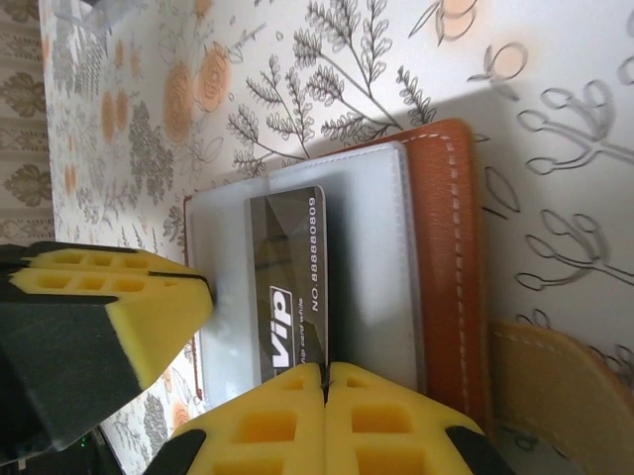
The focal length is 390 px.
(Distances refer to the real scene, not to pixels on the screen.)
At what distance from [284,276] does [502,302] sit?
5.5 centimetres

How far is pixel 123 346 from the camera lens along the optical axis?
12.6 centimetres

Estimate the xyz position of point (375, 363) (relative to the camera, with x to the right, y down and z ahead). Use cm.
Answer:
(1.3, 3.0, 9.0)

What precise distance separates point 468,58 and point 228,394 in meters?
0.141

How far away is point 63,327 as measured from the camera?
118mm

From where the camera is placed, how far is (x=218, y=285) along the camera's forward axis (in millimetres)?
153

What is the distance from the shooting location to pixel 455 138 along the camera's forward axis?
75mm

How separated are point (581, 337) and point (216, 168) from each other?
0.150 meters

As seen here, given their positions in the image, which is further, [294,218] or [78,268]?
[78,268]

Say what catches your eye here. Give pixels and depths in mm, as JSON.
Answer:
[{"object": "black VIP card", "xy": [287, 287], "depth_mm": 107}]

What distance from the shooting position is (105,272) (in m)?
0.144

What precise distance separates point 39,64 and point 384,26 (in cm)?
72.2

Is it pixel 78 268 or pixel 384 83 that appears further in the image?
pixel 78 268

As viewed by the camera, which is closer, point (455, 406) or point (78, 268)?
point (455, 406)

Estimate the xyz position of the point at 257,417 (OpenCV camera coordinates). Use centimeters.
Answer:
(-1.2, 3.3, 7.1)

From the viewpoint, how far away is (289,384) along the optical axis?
81 millimetres

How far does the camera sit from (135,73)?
0.829 ft

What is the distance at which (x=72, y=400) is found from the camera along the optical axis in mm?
126
